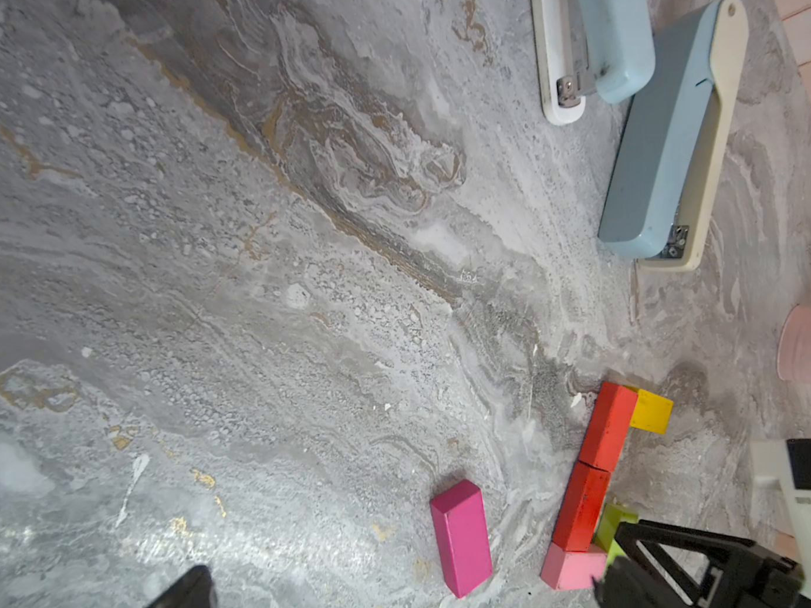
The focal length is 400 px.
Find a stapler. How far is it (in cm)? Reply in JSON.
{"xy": [675, 133], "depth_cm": 23.8}
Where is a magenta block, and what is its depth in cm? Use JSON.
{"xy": [456, 507], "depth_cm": 22.2}
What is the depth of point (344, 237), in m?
0.177
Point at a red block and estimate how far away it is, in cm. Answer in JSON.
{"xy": [609, 426], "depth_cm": 28.5}
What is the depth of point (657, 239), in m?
0.245
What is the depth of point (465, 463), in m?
0.239
